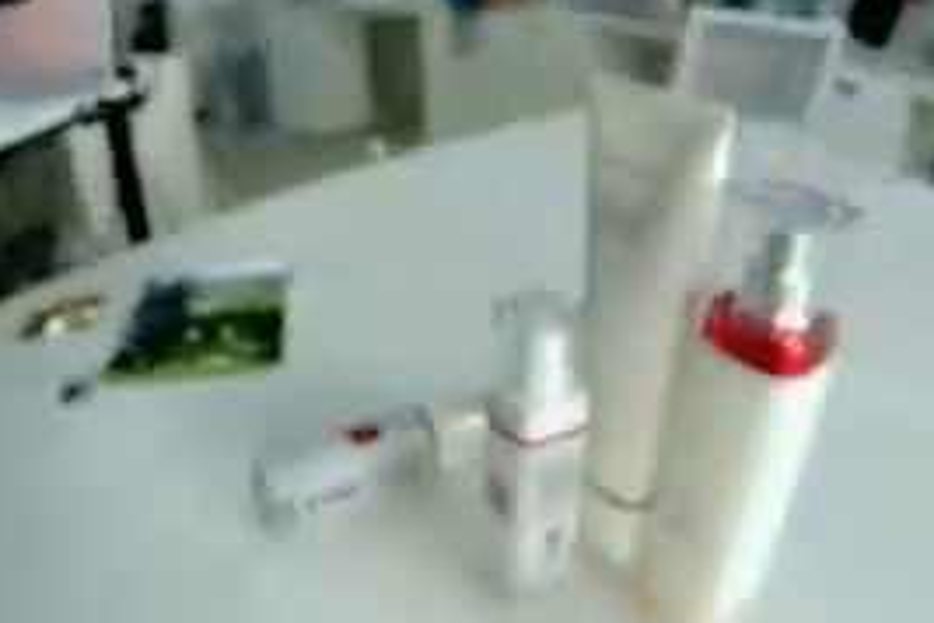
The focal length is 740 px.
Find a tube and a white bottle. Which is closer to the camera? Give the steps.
Tube: at (659, 145), depth ~ 20.8 cm
White bottle: at (536, 453), depth ~ 24.0 cm
Comparison: 20.8 < 24.0
Answer: tube
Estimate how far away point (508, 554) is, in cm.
26.8
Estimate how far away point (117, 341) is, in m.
0.496
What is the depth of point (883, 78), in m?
1.648
